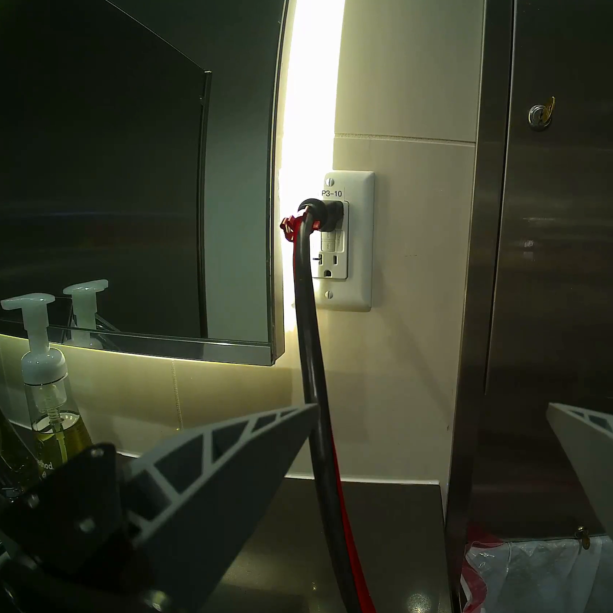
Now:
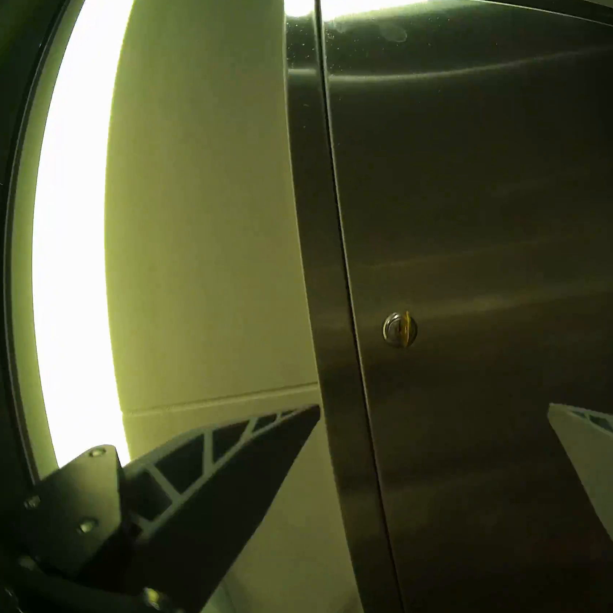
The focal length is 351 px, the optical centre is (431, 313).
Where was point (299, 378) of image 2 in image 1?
[464, 138]
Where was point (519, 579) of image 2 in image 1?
[575, 337]
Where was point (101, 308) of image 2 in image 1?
[333, 61]
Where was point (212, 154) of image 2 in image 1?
out of view
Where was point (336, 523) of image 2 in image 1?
[462, 246]
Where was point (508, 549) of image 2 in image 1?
[574, 308]
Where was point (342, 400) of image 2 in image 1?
[490, 157]
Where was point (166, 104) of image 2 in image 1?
out of view
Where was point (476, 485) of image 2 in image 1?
[564, 248]
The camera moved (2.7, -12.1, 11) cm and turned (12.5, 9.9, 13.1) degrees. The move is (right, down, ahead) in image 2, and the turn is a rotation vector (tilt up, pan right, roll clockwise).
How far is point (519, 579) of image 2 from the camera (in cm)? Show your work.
Same point in image 1: (575, 337)
Lens distortion: too large to triangulate
Depth: about 23.4 cm
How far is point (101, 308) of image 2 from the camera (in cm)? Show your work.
Same point in image 1: (333, 61)
Lens distortion: too large to triangulate
Depth: about 18.3 cm
